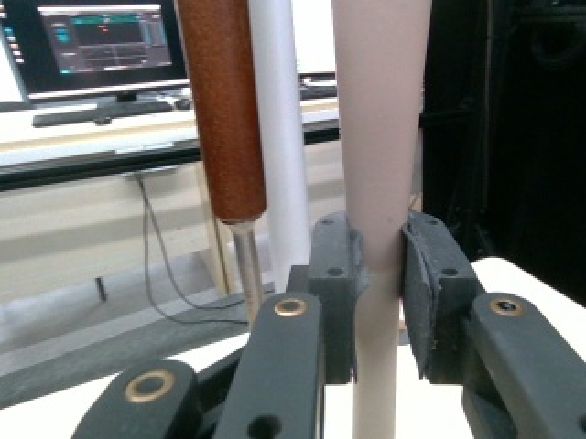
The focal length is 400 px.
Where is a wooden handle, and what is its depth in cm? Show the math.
Location: (235, 180)
Endpoints: (197, 112), (255, 106)
Size in pixels = sqrt((255 - 197)**2 + (112 - 106)**2) = 58 px
True size ~ 1.6 cm
Distance from the camera = focal length * true size / size in pixels = 400 * 1.6 / 58 = 11.0 cm
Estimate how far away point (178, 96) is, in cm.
160.1
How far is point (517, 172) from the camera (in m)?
1.398
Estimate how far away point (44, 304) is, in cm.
165.7
